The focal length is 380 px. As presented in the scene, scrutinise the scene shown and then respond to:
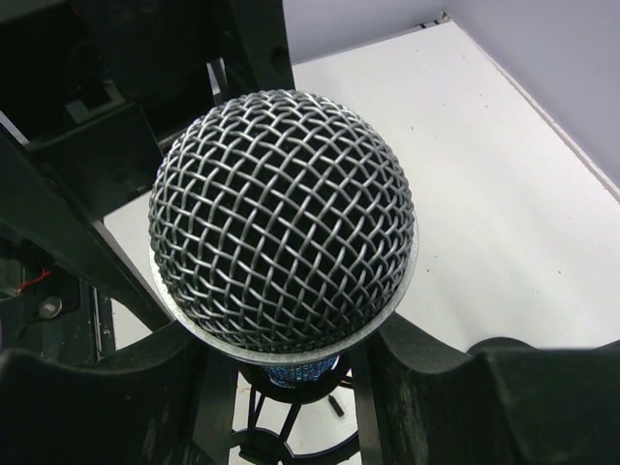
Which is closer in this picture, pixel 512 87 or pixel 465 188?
pixel 465 188

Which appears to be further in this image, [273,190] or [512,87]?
[512,87]

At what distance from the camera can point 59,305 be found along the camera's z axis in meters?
0.504

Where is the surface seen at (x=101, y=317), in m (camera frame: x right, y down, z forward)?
(-0.280, 0.110, 0.500)

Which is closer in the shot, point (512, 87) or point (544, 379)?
point (544, 379)

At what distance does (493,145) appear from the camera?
23.16 inches

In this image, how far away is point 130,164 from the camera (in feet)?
0.513

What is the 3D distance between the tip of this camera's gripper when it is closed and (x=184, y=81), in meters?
0.097

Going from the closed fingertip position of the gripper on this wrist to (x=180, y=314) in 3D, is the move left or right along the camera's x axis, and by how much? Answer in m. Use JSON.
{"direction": "left", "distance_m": 0.023}

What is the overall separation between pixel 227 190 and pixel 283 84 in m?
0.083

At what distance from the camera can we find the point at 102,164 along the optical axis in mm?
147

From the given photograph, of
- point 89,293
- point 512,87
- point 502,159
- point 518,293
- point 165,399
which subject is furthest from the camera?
point 512,87

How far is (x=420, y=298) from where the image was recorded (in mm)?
481

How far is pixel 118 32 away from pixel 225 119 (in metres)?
0.070

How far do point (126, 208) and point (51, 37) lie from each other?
502 millimetres

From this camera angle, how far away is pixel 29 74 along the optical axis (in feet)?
0.398

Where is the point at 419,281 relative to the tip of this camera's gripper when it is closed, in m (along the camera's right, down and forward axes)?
(0.145, 0.041, 0.342)

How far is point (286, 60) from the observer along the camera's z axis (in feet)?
0.454

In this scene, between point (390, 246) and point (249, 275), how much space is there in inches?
1.21

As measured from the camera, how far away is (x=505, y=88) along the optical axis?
0.644 m

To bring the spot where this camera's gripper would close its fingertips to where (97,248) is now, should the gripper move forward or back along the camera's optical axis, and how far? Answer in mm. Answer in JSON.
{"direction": "back", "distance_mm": 29}

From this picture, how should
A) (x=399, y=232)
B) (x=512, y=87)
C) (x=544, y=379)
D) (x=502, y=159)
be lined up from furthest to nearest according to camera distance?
(x=512, y=87) → (x=502, y=159) → (x=399, y=232) → (x=544, y=379)

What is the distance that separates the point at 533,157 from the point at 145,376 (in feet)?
2.113

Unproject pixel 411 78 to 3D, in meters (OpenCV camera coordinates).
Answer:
(0.175, -0.276, 0.671)

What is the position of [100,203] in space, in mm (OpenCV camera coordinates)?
(-90, -13, 160)

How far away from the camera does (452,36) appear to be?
719 millimetres

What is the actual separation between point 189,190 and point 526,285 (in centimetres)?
50.6
